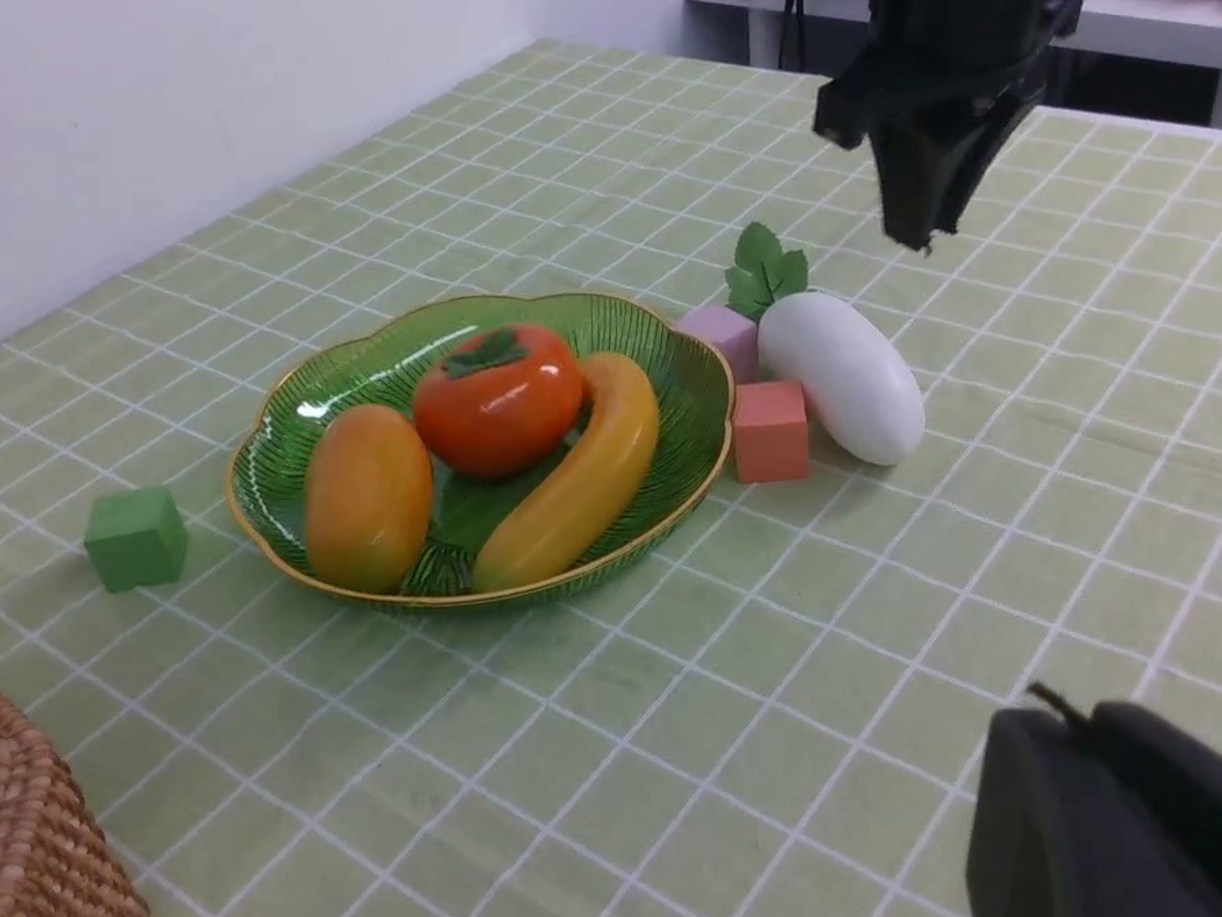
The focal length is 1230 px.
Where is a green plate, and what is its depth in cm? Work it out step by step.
Pixel: (364, 371)
Edge pixels: (233, 457), (727, 448)
Span in the image = √((727 - 233)² + (457 - 448)²) = 494 px
Real span ≈ 23.8 cm
Distance = focal length × real span / span in the image = 1230 × 23.8 / 494 = 59.3 cm
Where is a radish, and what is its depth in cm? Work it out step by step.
Pixel: (830, 350)
Edge pixels: (786, 379), (859, 312)
Span in the image = √((859 - 786)² + (379 - 312)²) = 99 px
Real span ≈ 4.8 cm
Distance = focal length × real span / span in the image = 1230 × 4.8 / 99 = 59.6 cm
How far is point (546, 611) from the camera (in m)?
0.542
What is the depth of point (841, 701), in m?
0.490
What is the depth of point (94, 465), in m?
0.678
